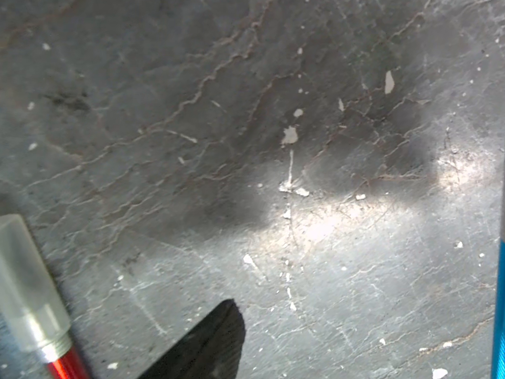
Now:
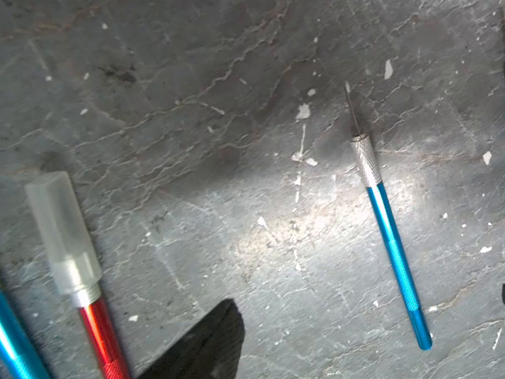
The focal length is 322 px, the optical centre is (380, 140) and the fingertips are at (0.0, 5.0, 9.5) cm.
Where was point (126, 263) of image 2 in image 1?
[99, 309]
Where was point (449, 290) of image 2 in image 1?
[466, 325]
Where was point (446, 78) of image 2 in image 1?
[459, 89]
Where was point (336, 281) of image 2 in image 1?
[337, 320]
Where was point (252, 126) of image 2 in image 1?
[230, 155]
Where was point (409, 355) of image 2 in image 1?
out of view
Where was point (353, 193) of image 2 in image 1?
[352, 224]
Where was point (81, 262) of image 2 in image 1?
[43, 315]
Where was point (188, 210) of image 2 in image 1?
[163, 250]
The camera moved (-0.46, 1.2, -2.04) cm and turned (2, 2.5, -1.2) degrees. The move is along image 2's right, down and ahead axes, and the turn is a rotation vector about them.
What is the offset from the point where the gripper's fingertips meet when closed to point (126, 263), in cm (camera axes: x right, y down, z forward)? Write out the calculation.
Match in image 1: (99, 309)
Lens distortion: small
Without the rotation = (99, 309) rotated by (-2, -2.5, 1.2) degrees = (63, 325)
Disparity in x = 63 − 126 = -63 px
Pixels from centre = 63 − 380 = -317 px
Depth = (focal length × move right − pixels from centre × move ahead) / disparity = (322 × (-0.46) − (-317) × (-2.04)) / (-63) = (-148.12 − 646.68) / (-63) = -794.8 / (-63) = 12.6 cm
Right of the camera ≈ -10.0 cm
Down from the camera ≈ 4.5 cm
From the fingertips = (right, down, depth) − fingertips = (-10.0, 4.5, 12.6) − (0.0, 5.0, 9.5) = (-10.0, -0.5, 3.1) cm
If I closed now, would that point be between the fingertips? no
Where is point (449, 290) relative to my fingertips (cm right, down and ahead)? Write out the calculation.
Match in image 1: (466, 325)
Lens distortion: small
Without the rotation = (466, 325) rotated by (-2, -2.5, 1.2) degrees = (449, 340)
Disparity in y = 340 − 290 = 50 px
Pixels from centre = 340 − 140 = 200 px
Depth = (focal length × move down − pixels from centre × move ahead) / disparity = (322 × 1.2 − 200 × (-2.04)) / 50 = (386.4 − (-408)) / 50 = 794.4 / 50 = 15.9 cm
Right of the camera ≈ 3.4 cm
Down from the camera ≈ 7.0 cm
From the fingertips = (right, down, depth) − fingertips = (3.4, 7.0, 15.9) − (0.0, 5.0, 9.5) = (3.4, 2.0, 6.4) cm
If I closed now, would that point be between the fingertips? no
